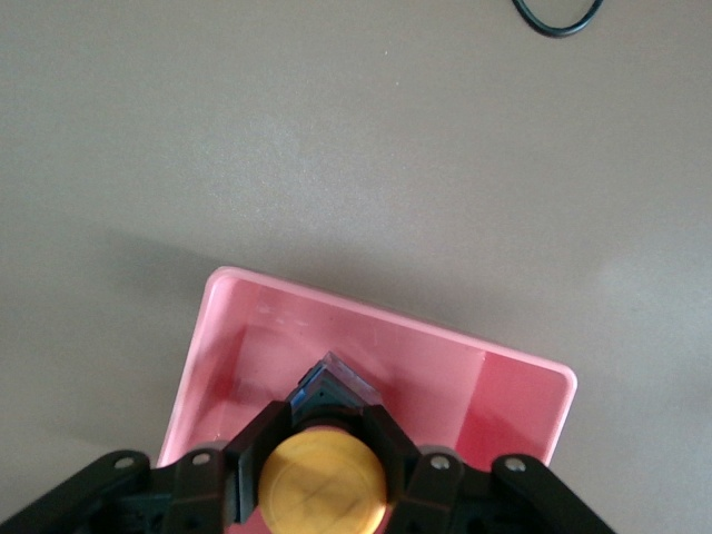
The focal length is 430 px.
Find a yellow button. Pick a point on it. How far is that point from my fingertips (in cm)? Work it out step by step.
Where the fingertips would meet: pixel (330, 425), depth: about 16.4 cm
Yellow button: pixel (323, 481), depth: about 12.2 cm
Ahead = object depth - fingertip depth = 12.2 - 16.4 = -4.2 cm
Right of the fingertips: about 0.1 cm
Down from the fingertips: about 0.1 cm
Total distance = sqrt(ahead^2 + right^2 + down^2) = sqrt((-4.2)^2 + 0.1^2 + 0.1^2) = 4.2 cm
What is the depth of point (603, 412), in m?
0.241
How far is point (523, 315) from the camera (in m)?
0.233
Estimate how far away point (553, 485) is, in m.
0.104
